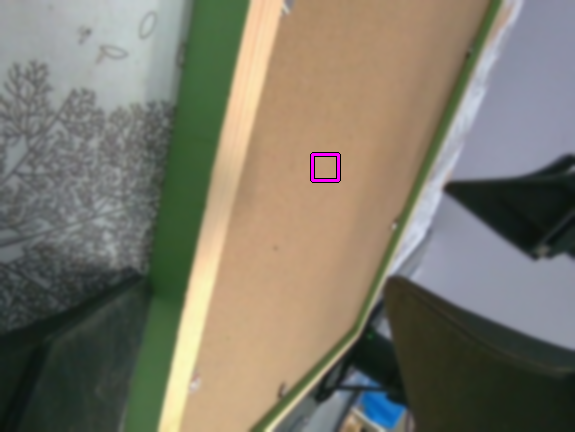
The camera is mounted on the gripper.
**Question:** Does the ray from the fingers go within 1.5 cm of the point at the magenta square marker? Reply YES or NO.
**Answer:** NO

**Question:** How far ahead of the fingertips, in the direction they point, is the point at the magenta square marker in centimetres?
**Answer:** roughly 8.6 cm

